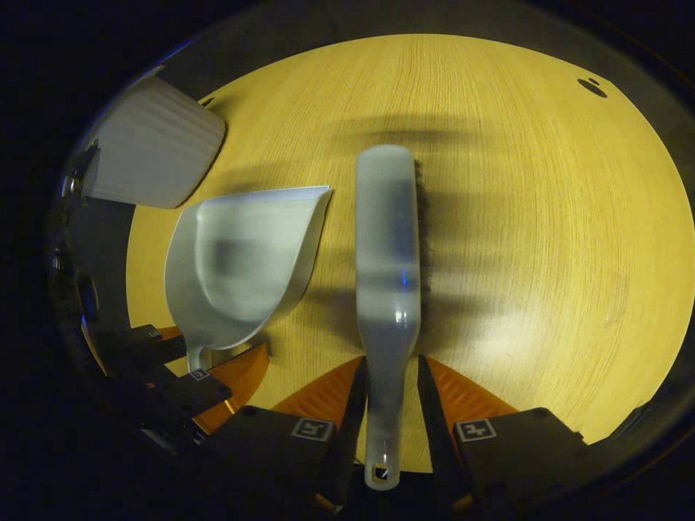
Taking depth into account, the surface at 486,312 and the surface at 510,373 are 64mm apart.
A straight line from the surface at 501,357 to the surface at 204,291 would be 286mm long.
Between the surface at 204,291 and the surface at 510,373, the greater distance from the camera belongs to the surface at 204,291.
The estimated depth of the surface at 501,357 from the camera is 127mm.
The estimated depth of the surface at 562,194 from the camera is 114mm.
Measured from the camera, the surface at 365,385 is 115mm away.
